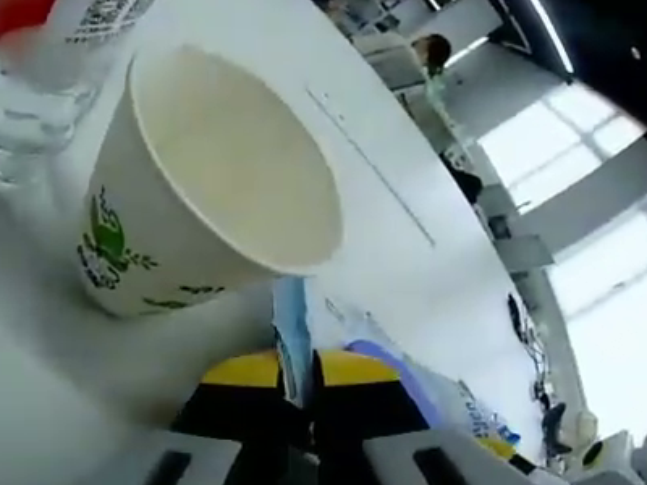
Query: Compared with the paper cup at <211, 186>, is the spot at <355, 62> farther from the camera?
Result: Yes
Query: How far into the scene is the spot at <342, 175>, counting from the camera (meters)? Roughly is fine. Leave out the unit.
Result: 0.34
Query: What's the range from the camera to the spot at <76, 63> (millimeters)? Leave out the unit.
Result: 58
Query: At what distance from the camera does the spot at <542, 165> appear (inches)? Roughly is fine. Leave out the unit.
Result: 122
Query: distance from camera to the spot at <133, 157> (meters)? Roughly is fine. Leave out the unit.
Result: 0.06
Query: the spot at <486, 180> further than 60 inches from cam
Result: Yes
